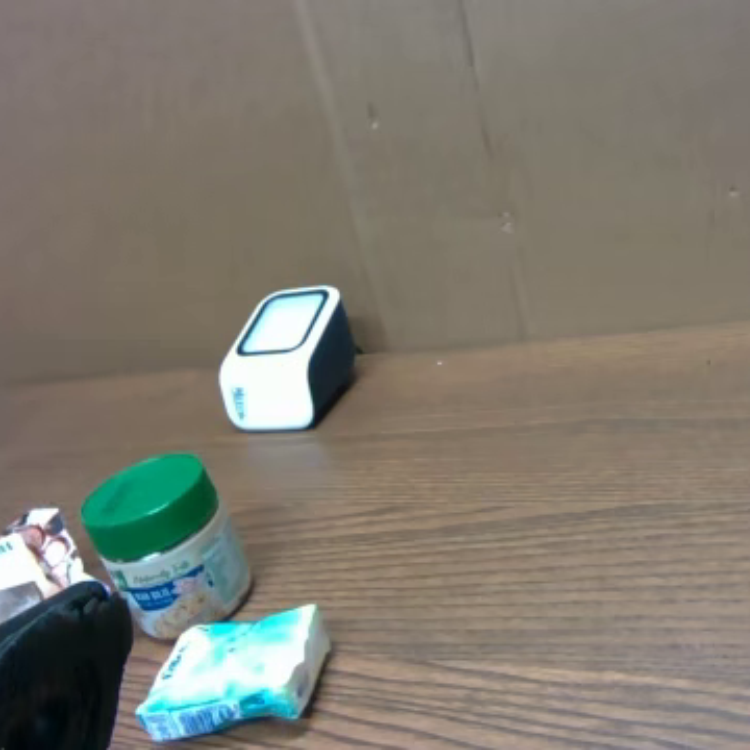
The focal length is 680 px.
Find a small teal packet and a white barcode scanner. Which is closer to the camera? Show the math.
Small teal packet: at (238, 676), depth ≈ 30.2 cm
White barcode scanner: at (284, 378), depth ≈ 56.1 cm
Depths: 30.2 < 56.1
Closer: small teal packet
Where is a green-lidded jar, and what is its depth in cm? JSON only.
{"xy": [159, 528], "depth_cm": 34.4}
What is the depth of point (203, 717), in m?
0.30
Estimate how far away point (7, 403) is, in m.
0.82
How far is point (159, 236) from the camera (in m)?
0.72
